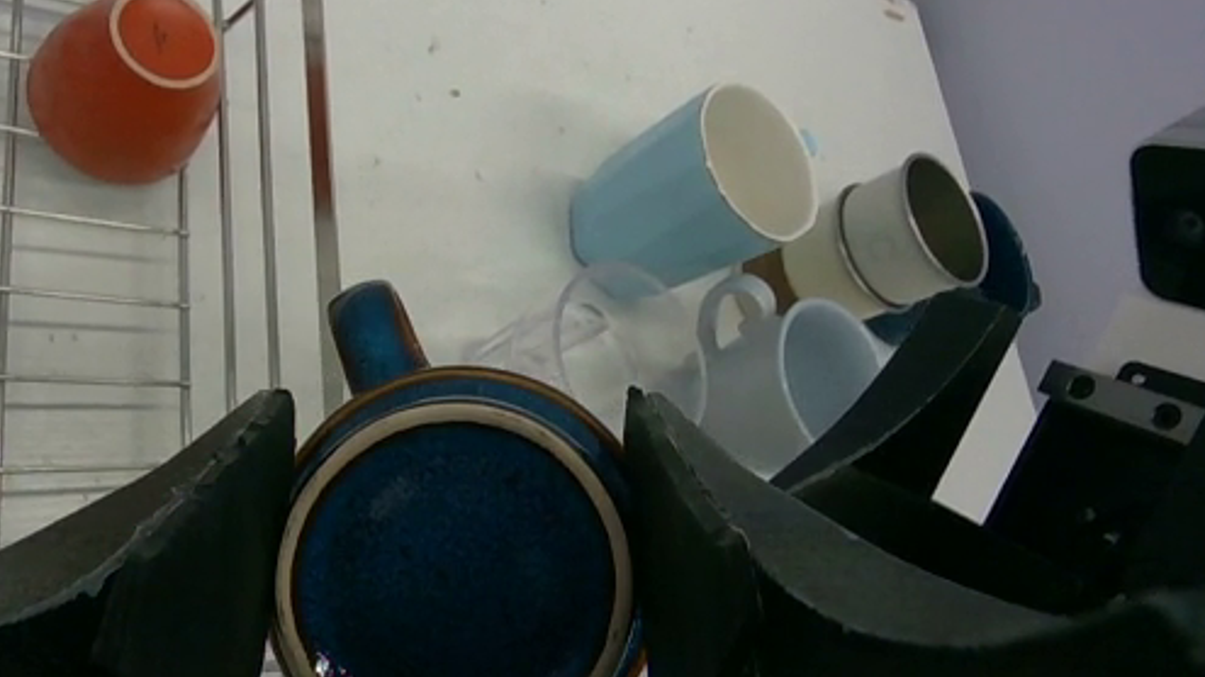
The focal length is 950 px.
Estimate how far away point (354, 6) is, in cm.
48.0
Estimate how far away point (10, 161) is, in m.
0.355
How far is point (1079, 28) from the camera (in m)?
0.816
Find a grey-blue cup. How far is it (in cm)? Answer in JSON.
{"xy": [712, 188], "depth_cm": 42.6}
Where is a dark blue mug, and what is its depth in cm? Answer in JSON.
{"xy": [456, 614], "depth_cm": 12.4}
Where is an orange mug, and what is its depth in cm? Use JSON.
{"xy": [127, 71], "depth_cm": 30.7}
